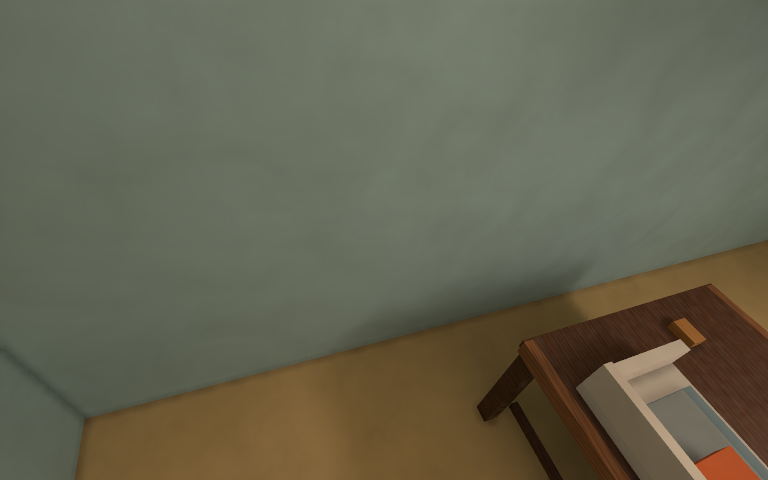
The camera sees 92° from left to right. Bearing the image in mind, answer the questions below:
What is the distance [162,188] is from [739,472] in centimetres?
200.7

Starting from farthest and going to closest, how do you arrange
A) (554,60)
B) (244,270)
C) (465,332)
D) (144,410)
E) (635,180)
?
1. (465,332)
2. (635,180)
3. (144,410)
4. (244,270)
5. (554,60)

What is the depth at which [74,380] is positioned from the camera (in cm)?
161.9

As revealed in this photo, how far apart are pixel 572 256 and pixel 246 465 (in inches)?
89.89

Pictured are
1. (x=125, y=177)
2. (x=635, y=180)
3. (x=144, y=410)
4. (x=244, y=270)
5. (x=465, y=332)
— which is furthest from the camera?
(x=465, y=332)

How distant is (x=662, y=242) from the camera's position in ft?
9.417

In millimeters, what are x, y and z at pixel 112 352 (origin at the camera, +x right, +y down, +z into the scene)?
(-1158, 480, 1576)

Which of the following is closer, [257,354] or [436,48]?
[436,48]

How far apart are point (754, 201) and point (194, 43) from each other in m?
3.968

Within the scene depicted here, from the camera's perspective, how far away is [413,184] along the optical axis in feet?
4.890

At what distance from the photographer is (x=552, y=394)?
149.5cm

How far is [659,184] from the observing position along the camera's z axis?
86.55 inches

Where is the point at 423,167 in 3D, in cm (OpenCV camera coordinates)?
(15.4, -28.3, 144.4)

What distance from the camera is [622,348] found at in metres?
1.657

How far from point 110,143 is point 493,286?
2.088 m

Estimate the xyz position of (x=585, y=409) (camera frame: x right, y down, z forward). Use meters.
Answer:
(0.780, 0.656, 1.430)

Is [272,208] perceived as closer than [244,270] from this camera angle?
Yes

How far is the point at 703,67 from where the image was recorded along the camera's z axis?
1.598m

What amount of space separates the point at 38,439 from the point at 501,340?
242.2 centimetres

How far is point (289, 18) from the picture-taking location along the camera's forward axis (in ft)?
3.046

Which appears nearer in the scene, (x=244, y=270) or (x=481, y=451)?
(x=244, y=270)

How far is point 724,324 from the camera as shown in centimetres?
184.7

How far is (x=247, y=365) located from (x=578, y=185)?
200.9cm
